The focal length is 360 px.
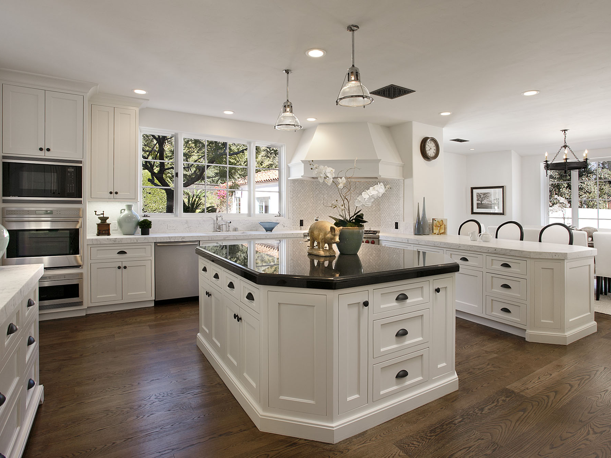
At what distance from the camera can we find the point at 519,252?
134 inches

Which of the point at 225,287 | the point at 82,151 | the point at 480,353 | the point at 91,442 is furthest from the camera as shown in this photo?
the point at 82,151

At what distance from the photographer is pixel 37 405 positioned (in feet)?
6.66

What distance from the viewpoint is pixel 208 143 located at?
5461 millimetres

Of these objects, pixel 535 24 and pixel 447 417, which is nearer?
pixel 447 417

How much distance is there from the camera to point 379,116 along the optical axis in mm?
5162

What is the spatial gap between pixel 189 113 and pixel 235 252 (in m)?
3.24

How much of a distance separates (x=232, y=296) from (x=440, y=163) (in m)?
4.68

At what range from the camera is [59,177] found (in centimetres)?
384

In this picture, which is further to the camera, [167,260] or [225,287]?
[167,260]

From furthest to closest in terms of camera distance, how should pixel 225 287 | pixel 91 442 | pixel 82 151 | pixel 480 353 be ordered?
pixel 82 151
pixel 480 353
pixel 225 287
pixel 91 442

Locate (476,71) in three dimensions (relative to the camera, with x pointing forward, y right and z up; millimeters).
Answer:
(3489, 1639, 1512)

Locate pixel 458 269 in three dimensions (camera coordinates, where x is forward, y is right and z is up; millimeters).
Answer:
(2271, 956, -254)

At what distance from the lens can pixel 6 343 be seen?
1405 millimetres

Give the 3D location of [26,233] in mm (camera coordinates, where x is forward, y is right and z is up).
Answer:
(3699, -2915, -48)

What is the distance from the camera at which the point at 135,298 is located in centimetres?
431

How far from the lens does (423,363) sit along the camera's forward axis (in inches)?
86.2

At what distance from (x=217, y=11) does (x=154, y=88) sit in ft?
6.40

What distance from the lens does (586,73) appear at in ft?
11.5

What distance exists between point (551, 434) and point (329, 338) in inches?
51.8

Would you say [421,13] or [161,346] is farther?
[161,346]

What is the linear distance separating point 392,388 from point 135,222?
3773mm

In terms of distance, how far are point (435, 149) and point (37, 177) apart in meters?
5.37
